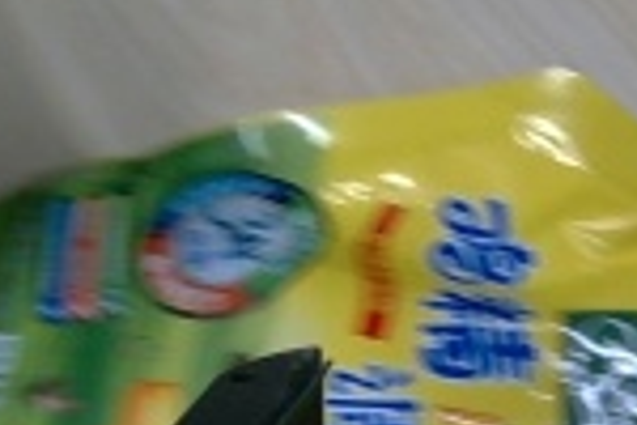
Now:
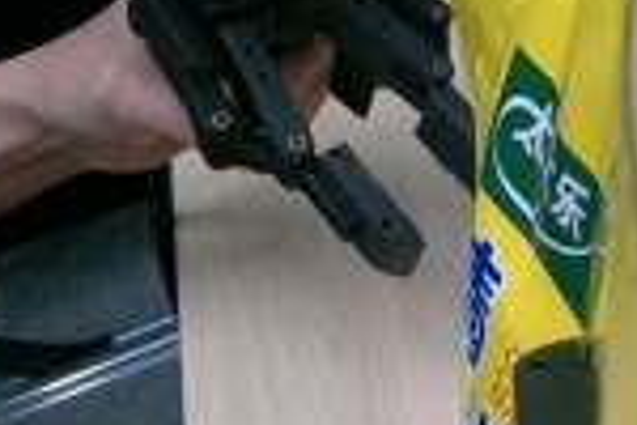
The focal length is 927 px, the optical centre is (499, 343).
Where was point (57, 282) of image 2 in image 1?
out of view
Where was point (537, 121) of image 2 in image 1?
moved
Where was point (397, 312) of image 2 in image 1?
out of view
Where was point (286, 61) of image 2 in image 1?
out of view
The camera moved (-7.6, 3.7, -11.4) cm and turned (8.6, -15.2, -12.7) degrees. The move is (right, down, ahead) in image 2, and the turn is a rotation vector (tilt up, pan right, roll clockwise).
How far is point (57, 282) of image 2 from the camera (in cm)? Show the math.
Same point in image 1: out of view, so can't triangulate
Estimated depth ≈ 152.1 cm
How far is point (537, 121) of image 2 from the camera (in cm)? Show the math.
Same point in image 1: it moved, so can't triangulate
Estimated depth ≈ 12.1 cm
